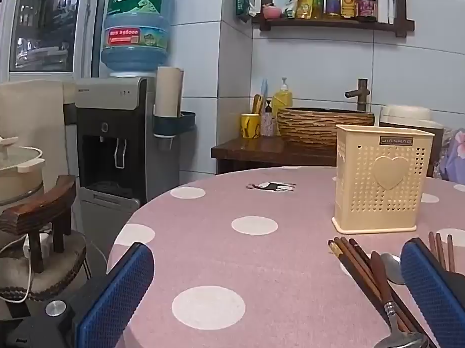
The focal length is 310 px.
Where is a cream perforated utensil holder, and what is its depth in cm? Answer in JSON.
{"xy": [382, 163], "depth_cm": 41.5}
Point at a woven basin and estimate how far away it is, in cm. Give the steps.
Pixel: (313, 127)
Edge pixels: (324, 147), (326, 109)
Size in the image = √((326 - 324)² + (147 - 109)²) = 38 px
Actual size ≈ 13.3 cm
Depth = focal length × actual size / size in the image = 310 × 13.3 / 38 = 108.5 cm
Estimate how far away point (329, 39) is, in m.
1.389
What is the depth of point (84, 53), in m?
1.014
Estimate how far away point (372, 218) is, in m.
0.436
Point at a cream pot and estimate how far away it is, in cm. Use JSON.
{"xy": [18, 165], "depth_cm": 42.8}
